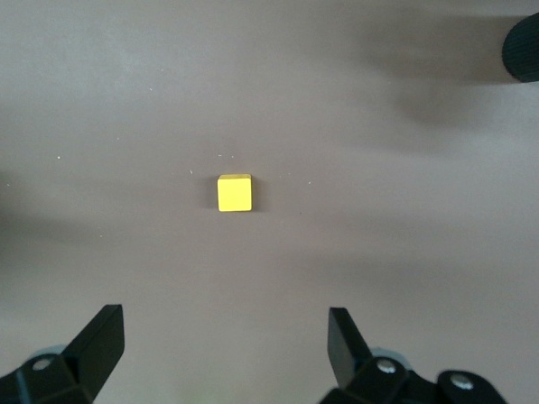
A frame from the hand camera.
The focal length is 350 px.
| end effector tip to the yellow block distance | 14.1 in |
